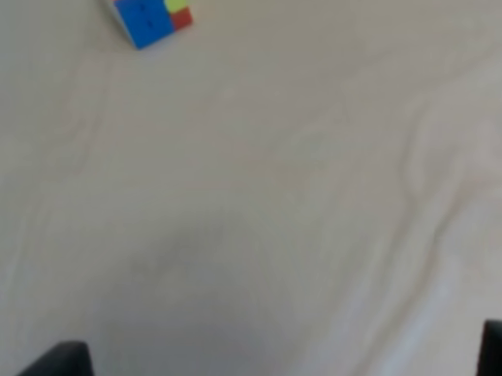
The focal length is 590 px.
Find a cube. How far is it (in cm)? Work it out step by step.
Position in the image: (148, 13)
Endpoints: (118, 20), (192, 20)
Apparent size = 192 - 118 = 74 px
Actual size ~ 6.1 cm
Distance from the camera = focal length * actual size / apparent size = 590 * 6.1 / 74 = 48.6 cm
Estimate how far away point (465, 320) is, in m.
0.372
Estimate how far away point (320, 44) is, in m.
0.485
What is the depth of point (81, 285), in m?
0.402
